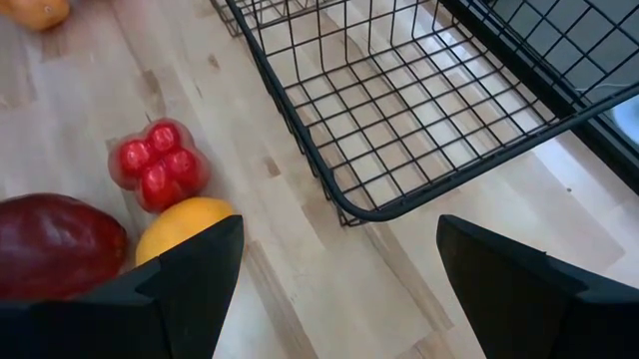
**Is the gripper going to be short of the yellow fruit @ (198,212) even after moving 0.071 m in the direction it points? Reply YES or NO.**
YES

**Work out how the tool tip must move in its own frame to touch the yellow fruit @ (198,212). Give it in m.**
left: 0.094; down: 0.047; forward: 0.107

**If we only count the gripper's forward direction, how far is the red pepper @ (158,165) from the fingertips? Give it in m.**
0.113

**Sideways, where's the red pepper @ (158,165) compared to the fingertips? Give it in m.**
left: 0.119

